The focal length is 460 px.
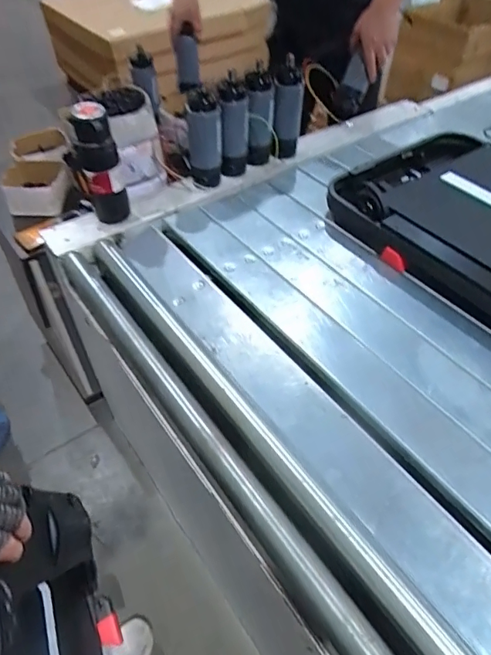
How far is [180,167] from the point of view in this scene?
1.175 metres

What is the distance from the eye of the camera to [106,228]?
100.6 cm

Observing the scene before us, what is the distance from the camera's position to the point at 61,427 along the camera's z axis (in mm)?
1428

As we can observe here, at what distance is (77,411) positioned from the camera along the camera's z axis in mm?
1471

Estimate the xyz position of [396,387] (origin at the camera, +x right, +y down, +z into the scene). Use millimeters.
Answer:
(242, 96, 735)

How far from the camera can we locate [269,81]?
1061 millimetres

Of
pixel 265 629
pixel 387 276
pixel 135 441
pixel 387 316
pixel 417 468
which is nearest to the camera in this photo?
pixel 417 468

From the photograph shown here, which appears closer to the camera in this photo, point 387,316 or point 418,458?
point 418,458

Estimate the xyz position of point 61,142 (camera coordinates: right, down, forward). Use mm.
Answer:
(-484, -486, 1205)

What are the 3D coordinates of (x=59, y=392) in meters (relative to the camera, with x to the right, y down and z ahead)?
(-0.609, 0.213, 1.499)

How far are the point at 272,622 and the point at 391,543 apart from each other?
0.659 m

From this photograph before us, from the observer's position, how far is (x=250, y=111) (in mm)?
1077

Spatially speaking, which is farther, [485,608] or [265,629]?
[265,629]

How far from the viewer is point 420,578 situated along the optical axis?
56.7 cm

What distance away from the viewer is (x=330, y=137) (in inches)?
50.89

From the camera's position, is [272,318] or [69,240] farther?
[69,240]

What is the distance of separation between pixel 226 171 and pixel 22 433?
0.982 m

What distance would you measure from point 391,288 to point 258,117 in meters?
0.535

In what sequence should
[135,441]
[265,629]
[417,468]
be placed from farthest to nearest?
[135,441]
[265,629]
[417,468]

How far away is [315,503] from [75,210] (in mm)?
876

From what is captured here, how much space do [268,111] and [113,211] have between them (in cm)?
44.8

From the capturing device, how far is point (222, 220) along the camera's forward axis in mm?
1022

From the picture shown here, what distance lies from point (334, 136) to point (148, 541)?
1250 millimetres
